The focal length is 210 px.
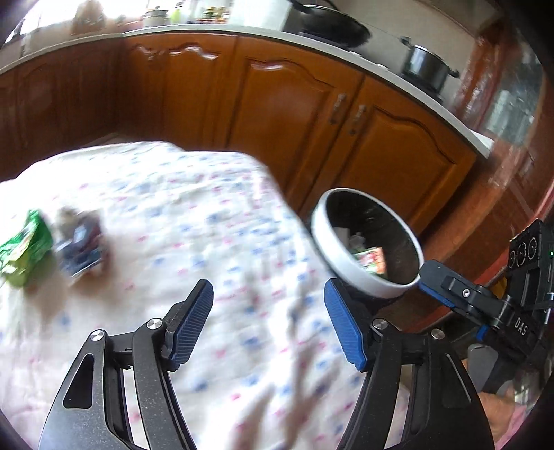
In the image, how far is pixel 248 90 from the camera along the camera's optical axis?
651mm

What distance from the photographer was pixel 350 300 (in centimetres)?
9.1

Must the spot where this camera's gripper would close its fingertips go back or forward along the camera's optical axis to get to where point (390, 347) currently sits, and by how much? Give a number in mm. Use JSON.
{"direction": "back", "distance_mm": 73}

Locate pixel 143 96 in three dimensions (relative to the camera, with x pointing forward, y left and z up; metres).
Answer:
(0.851, 0.660, 0.710)

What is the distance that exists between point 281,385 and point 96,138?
62.99 inches

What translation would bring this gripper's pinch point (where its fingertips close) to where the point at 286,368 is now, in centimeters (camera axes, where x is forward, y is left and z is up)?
(2.0, -1.8, -8.3)

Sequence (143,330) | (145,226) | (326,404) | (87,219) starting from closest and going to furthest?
(143,330)
(326,404)
(87,219)
(145,226)

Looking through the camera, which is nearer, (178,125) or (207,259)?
(207,259)

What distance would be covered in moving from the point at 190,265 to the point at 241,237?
0.227ft

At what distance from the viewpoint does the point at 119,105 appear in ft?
3.158

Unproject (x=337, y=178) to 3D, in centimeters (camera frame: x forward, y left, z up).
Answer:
(70.5, -24.8, 17.2)

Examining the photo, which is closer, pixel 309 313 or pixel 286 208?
pixel 309 313

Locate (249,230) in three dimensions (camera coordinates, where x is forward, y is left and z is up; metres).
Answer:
(0.254, 0.020, -0.003)

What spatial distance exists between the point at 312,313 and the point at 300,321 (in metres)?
0.017

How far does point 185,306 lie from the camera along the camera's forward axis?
8.8cm

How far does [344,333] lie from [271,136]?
74.5 centimetres

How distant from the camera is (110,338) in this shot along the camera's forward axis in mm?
64

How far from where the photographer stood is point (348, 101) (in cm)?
53.8

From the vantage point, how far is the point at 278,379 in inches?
5.60

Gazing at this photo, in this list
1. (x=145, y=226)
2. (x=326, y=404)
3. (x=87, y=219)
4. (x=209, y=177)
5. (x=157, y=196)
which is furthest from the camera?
(x=209, y=177)

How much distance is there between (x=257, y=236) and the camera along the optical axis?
0.820 feet

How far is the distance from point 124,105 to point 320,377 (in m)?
1.508

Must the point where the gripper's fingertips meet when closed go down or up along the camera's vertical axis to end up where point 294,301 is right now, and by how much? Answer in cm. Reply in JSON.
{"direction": "down", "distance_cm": 3.9}

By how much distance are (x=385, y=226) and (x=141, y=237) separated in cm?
40.3

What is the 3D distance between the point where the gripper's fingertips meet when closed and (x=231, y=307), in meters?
0.072

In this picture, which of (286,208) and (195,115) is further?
(195,115)

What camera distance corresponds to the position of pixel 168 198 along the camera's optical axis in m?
0.252
